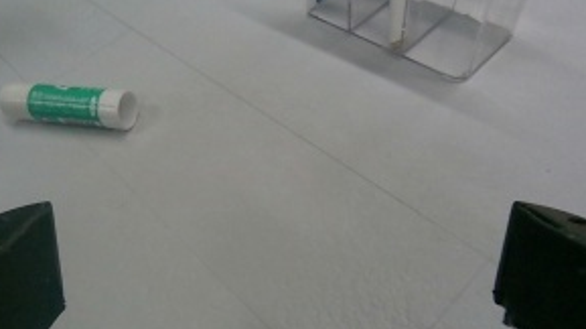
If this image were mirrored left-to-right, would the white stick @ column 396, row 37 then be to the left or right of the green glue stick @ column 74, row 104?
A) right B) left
B
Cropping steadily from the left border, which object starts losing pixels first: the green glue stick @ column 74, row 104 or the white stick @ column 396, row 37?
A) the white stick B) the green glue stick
B
